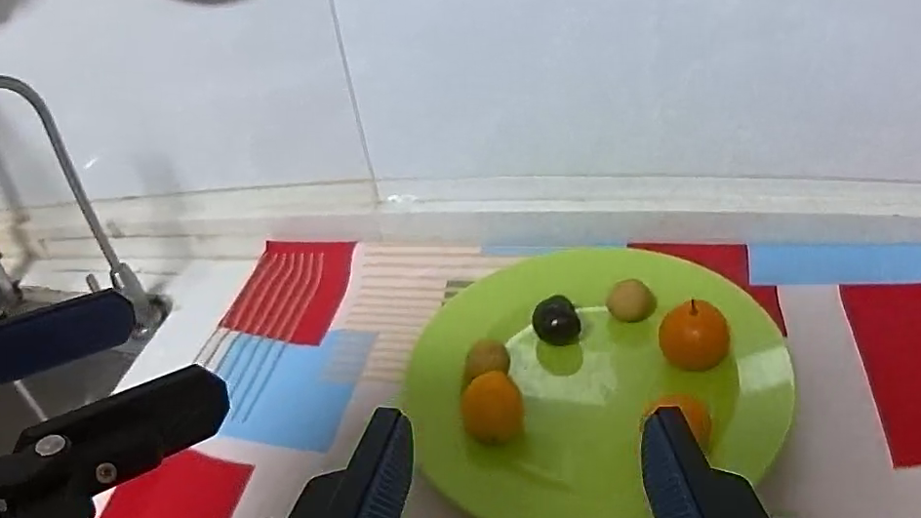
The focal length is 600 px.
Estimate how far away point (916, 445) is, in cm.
27.1
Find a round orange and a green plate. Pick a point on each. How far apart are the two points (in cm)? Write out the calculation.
Round orange: pixel (694, 331), depth ≈ 32.0 cm
Green plate: pixel (564, 485), depth ≈ 28.2 cm
Offset in the image plane ≈ 10.3 cm
Depth offset = 32.0 - 28.2 = 3.8 cm
Distance = sqrt(offset in the image plane^2 + depth offset^2) = sqrt(10.3^2 + 3.8^2) = 11.0 cm
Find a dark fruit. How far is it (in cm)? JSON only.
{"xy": [558, 327], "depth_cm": 35.2}
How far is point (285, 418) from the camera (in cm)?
34.0
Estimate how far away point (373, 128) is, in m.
0.416
